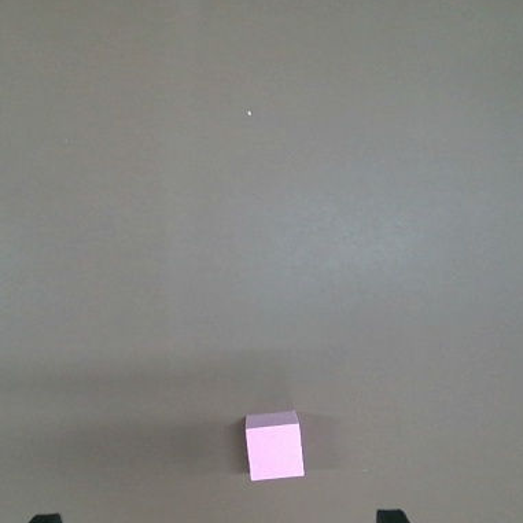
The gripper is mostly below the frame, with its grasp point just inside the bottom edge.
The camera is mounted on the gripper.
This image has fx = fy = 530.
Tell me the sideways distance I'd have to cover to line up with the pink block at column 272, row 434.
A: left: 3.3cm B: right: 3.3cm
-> B
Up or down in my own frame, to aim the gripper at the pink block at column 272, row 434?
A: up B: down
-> B
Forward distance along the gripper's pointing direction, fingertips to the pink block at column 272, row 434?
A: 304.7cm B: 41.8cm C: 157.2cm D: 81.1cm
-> B
